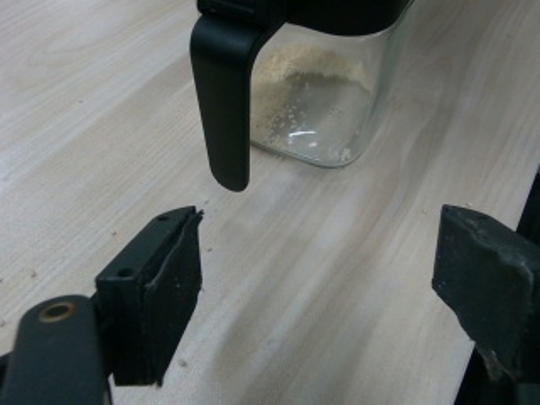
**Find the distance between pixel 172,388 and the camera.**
11.9 cm from the camera.

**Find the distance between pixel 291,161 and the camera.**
16.9 cm from the camera.

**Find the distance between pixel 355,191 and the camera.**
15.7 cm from the camera.

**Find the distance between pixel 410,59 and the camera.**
20.6 cm from the camera.

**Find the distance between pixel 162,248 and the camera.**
7.6 cm from the camera.

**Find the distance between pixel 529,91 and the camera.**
18.9 cm from the camera.

